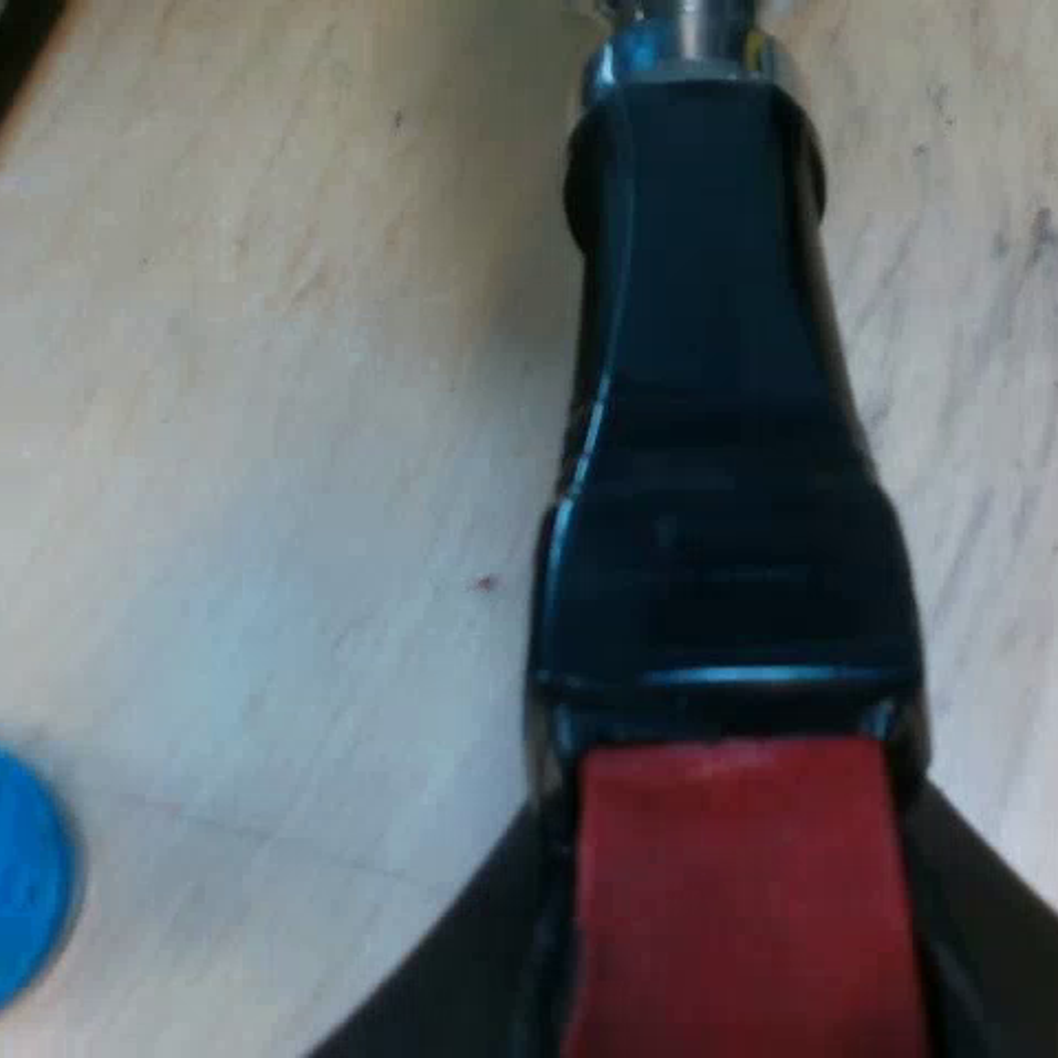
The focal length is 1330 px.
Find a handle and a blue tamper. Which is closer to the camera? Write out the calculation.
Handle: pixel (710, 441), depth ≈ 9.7 cm
Blue tamper: pixel (5, 871), depth ≈ 21.4 cm
Depths: 9.7 < 21.4
Closer to the camera: handle
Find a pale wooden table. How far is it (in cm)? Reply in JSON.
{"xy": [250, 331], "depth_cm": 26.4}
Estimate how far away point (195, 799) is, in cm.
23.4
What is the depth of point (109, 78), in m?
0.28
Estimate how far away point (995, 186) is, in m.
0.28
